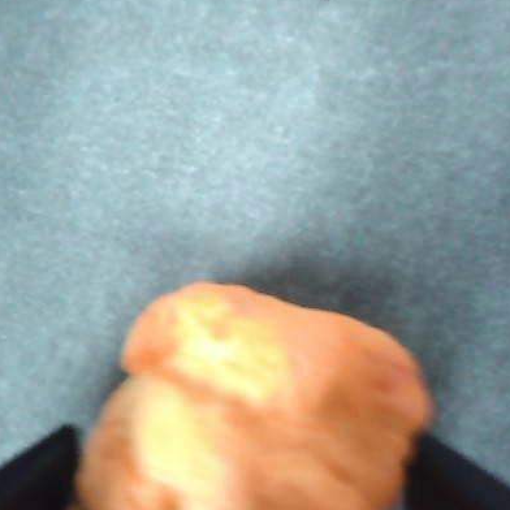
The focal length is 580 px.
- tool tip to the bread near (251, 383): 3 cm
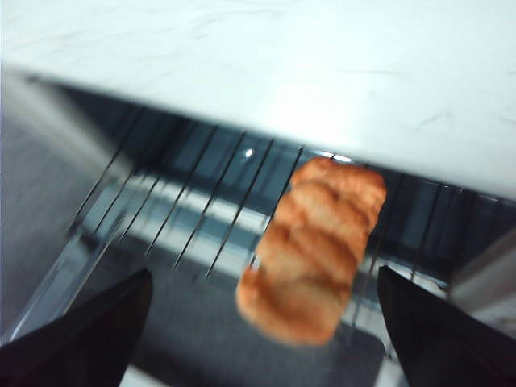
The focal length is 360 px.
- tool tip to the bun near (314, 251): 6 cm
